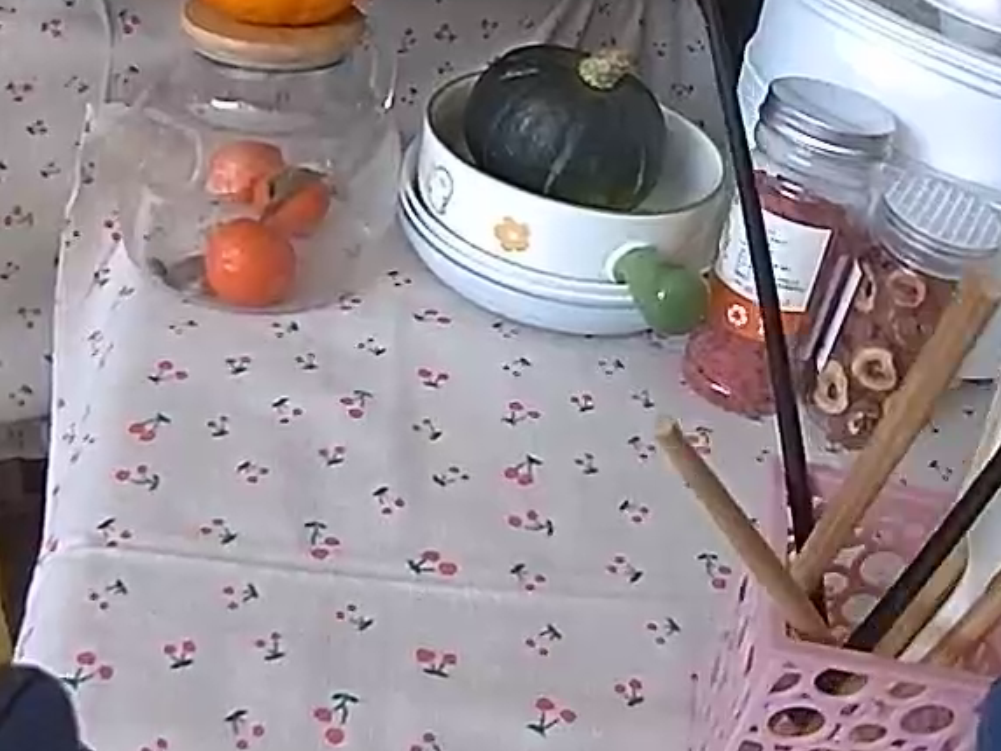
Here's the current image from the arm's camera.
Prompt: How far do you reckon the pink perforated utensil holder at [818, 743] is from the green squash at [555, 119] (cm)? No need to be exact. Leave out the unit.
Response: 30

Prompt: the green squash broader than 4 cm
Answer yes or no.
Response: yes

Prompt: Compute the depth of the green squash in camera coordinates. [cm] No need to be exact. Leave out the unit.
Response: 48

